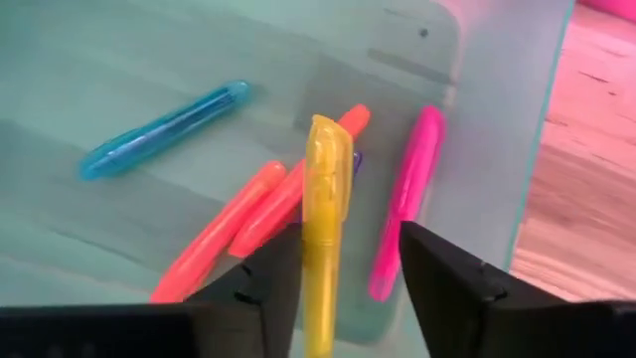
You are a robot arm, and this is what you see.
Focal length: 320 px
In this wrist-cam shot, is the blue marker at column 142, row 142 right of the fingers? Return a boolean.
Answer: false
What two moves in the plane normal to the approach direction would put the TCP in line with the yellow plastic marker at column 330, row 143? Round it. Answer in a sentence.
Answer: The sideways and vertical offset from the gripper's axis to the yellow plastic marker at column 330, row 143 is 0 inches left and 1 inch up.
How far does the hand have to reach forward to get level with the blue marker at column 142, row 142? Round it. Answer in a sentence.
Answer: Only counting the approach direction, the blue marker at column 142, row 142 is forward of the fingertip plane by 2 inches.
